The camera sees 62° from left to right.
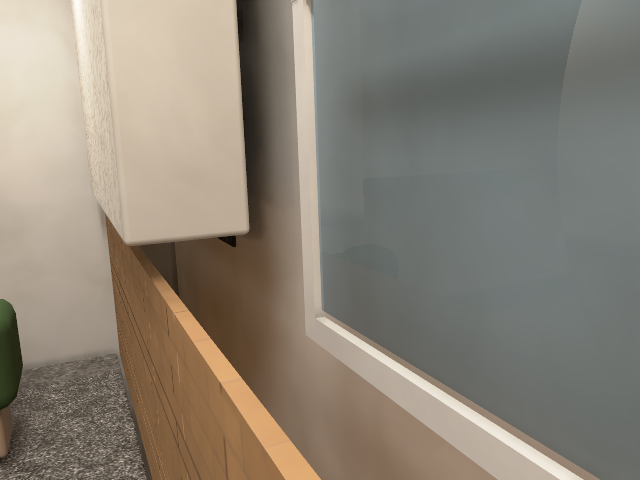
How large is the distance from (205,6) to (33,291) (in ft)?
7.91

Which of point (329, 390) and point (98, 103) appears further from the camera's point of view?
point (98, 103)

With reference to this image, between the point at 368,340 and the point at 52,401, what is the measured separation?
212.9cm

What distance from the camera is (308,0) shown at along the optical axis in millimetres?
944

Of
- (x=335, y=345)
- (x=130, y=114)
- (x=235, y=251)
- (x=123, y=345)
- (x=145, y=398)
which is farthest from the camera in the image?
(x=123, y=345)

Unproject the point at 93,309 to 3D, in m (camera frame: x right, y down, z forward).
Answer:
(-1.350, 0.414, 3.164)

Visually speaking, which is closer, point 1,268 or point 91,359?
point 1,268

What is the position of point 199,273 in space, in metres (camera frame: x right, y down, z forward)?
(-0.616, 0.171, 2.713)

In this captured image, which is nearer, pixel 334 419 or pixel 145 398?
pixel 334 419

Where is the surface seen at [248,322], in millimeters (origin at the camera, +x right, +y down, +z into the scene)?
(-267, 308, 1984)

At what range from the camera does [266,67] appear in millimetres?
1533

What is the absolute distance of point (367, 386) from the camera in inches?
46.16

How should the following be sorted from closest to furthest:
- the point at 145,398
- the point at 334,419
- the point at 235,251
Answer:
1. the point at 334,419
2. the point at 145,398
3. the point at 235,251

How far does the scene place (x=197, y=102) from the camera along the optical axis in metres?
1.23

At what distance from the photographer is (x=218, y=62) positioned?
123.6cm

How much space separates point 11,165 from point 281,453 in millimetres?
2915

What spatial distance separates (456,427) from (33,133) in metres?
2.95

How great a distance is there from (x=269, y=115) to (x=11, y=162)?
202.2 cm

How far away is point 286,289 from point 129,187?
570 millimetres

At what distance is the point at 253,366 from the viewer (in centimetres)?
198.5

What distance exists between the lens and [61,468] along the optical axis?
6.742 ft

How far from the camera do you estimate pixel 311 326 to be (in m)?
1.06

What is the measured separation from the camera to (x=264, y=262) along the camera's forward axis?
173.7cm
